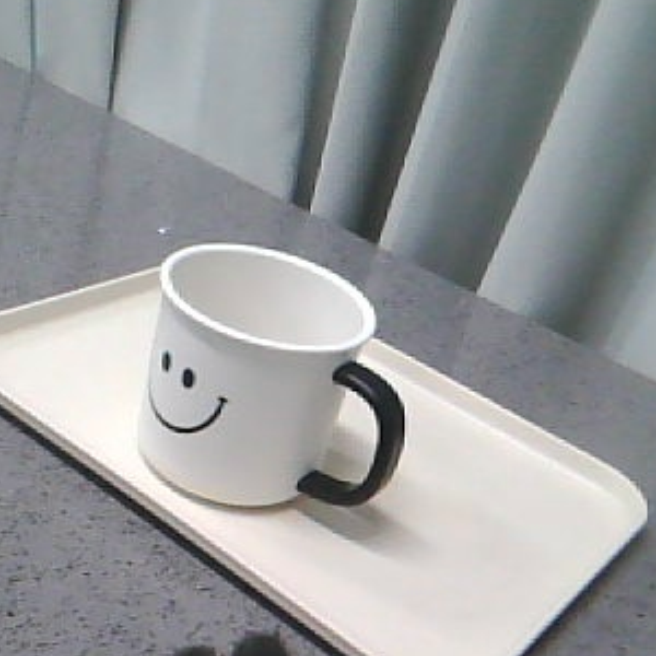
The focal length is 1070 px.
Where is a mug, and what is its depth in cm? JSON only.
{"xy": [224, 401], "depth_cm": 43.6}
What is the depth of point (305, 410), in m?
0.442
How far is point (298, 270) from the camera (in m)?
0.493
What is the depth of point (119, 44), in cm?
87.4
